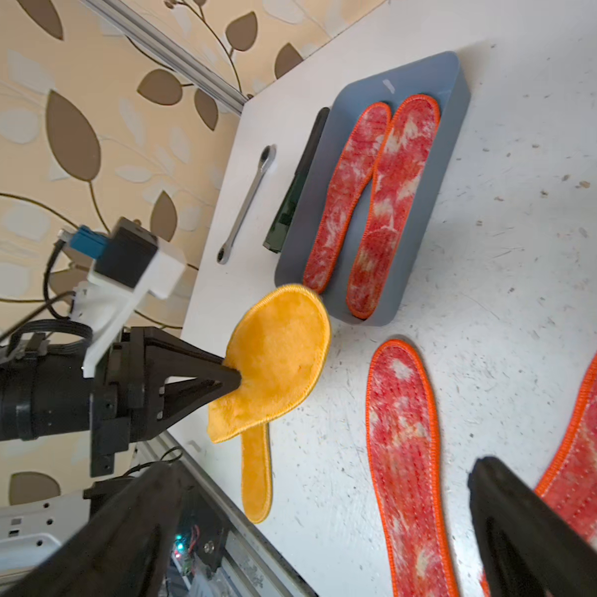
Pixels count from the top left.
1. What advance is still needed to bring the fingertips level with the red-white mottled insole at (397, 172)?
Depth-wise, along the approach, the red-white mottled insole at (397, 172) lies in front of the fingers by 32.1cm.
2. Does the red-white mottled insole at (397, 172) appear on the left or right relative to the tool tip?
The side of the gripper that the red-white mottled insole at (397, 172) is on is the right.
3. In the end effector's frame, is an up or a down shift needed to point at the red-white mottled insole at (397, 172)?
To aim directly at the red-white mottled insole at (397, 172), the end effector must shift, in its own frame, up.
